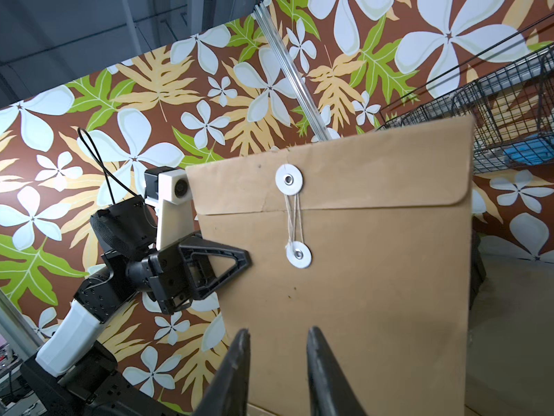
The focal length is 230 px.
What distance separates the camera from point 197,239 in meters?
0.261

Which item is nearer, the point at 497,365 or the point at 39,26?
the point at 497,365

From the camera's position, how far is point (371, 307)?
181 millimetres

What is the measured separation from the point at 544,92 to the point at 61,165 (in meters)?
1.041

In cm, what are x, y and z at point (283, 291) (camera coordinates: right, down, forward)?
(0.6, 7.4, 22.4)

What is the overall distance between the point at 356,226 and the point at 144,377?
2.602 feet

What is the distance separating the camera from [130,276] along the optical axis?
1.035ft

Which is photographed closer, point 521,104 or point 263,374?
point 263,374

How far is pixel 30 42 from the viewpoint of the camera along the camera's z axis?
2.456 m

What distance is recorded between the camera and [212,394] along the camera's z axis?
63mm

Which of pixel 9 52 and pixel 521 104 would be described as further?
pixel 9 52

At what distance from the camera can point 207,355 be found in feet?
2.410

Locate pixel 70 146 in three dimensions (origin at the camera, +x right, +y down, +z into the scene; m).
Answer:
(-0.548, -0.152, 0.613)

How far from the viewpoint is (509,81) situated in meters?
0.396

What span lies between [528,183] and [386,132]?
0.562 metres

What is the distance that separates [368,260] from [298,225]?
5.9 cm

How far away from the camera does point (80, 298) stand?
13.27 inches
